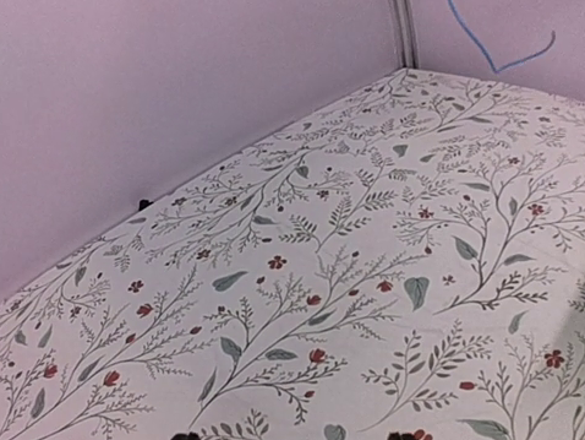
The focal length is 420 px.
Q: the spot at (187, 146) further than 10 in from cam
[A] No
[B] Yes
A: B
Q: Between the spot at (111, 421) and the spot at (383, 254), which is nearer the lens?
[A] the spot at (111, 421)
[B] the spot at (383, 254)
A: A
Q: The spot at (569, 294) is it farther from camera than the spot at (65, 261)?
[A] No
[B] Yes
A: A
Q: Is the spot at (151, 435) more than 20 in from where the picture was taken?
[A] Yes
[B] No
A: B
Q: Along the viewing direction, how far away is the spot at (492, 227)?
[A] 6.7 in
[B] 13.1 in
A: B
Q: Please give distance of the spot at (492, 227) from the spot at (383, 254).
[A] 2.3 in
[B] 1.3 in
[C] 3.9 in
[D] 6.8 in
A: C
